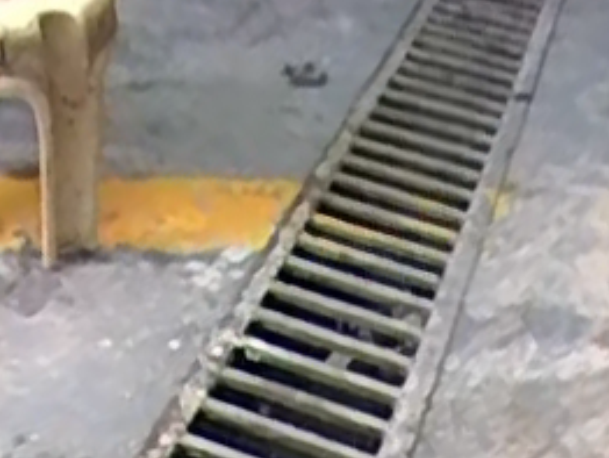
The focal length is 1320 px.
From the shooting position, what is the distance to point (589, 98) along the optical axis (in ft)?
5.48

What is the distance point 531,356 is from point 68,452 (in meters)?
0.44

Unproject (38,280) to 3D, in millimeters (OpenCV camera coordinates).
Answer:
(-249, 47, 1218)

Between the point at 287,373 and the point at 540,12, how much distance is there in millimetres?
890

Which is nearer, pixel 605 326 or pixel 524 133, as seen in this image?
pixel 605 326

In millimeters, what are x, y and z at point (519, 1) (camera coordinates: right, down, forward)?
(297, -314, 1891)

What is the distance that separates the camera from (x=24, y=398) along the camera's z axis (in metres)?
1.06

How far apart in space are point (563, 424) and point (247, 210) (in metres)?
0.41

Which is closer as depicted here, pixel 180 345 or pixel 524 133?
pixel 180 345

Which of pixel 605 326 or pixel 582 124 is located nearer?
pixel 605 326

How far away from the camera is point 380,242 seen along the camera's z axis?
1.34 meters

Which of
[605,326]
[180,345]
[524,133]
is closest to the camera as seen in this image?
[180,345]

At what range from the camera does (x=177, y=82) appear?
1.59 m

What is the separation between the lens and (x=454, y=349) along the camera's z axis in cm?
122.1

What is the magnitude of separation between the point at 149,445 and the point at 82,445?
54mm

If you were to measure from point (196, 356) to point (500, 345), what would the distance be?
293mm

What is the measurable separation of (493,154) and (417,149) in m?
0.09

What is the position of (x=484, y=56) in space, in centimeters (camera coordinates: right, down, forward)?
(23.1, -22.1, 175.0)

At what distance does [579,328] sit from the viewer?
1273 millimetres

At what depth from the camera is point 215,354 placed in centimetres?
113.4

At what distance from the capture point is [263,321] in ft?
3.96

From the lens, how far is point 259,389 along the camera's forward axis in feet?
3.70

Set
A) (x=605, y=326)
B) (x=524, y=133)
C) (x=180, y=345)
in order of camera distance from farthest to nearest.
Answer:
1. (x=524, y=133)
2. (x=605, y=326)
3. (x=180, y=345)
